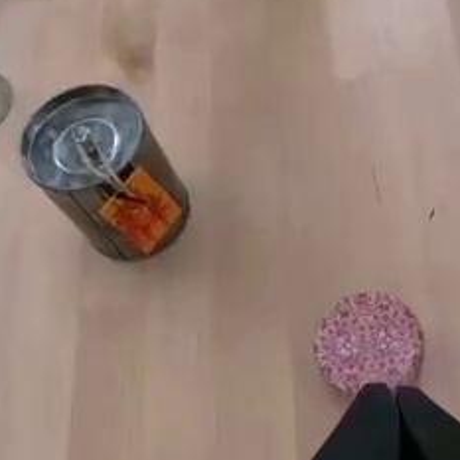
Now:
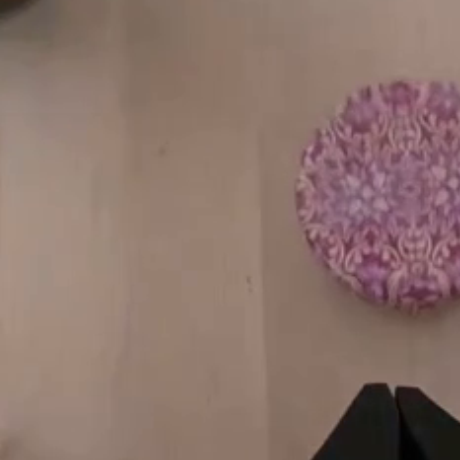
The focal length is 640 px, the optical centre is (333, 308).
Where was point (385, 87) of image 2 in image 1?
[355, 296]
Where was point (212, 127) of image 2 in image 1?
[264, 315]
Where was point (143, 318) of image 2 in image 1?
[227, 418]
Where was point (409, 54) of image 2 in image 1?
[367, 277]
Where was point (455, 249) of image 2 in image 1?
[390, 370]
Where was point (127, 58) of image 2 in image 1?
[217, 280]
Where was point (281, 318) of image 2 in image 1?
[303, 415]
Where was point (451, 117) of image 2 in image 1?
[386, 309]
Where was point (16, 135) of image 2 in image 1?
[155, 321]
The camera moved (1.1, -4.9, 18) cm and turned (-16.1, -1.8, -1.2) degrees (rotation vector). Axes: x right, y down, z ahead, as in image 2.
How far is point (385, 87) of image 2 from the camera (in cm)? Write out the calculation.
In image 1: (355, 296)
Lens distortion: small
Without the rotation = (355, 296) rotated by (16.1, 1.8, 1.2) degrees = (379, 111)
Shift in y = 111 - 87 = 24 px
Pixels from centre = 111 - 308 = -197 px
Depth = (focal length × move down - pixels from centre × move ahead) / shift = (640 × (-4.9) - (-197) × 18) / 24 = (-3136 - (-3546)) / 24 = 410 / 24 = 17.1 cm
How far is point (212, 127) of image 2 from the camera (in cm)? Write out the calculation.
In image 1: (264, 315)
Lens distortion: small
Without the rotation = (264, 315) rotated by (16.1, 1.8, 1.2) degrees = (284, 130)
Shift in x = 284 - 212 = 72 px
Pixels from centre = 284 - 333 = -49 px
Depth = (focal length × move right - pixels from centre × move ahead) / shift = (640 × 1.1 - (-49) × 18) / 72 = (704 - (-882)) / 72 = 1586 / 72 = 22.0 cm
